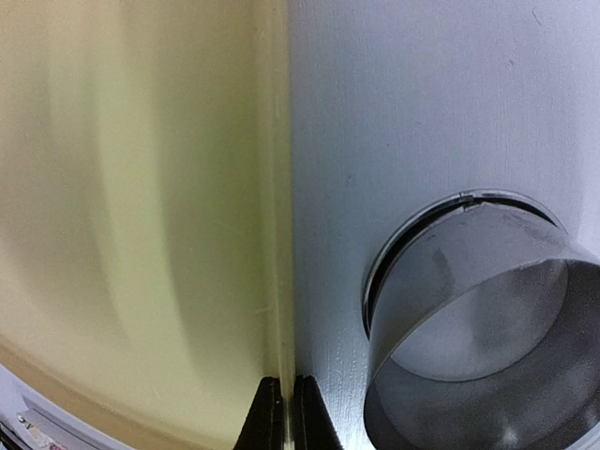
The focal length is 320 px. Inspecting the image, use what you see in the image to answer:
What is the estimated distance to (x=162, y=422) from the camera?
0.121 meters

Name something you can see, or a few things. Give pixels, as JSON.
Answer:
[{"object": "ring cutter", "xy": [469, 319]}]

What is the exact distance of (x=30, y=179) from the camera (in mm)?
95

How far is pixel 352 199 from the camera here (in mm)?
72

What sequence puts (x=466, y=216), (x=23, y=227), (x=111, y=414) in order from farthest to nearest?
1. (x=111, y=414)
2. (x=23, y=227)
3. (x=466, y=216)

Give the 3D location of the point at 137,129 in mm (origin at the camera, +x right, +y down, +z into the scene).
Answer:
(-42, -26, 77)

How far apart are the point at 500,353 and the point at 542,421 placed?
0.149 ft

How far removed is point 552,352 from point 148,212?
12.6 centimetres

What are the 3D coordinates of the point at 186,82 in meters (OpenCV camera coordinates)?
(-0.026, -0.035, 0.070)

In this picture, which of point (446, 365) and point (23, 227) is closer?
point (446, 365)

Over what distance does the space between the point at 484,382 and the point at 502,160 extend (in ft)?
0.217

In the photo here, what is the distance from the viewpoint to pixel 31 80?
0.082 meters

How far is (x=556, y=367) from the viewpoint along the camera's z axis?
7.0 centimetres

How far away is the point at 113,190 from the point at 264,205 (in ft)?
0.156

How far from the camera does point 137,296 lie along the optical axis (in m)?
0.096

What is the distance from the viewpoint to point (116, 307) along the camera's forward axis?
0.101 m

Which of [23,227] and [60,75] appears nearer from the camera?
[60,75]

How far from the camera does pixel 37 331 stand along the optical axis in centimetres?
12.8
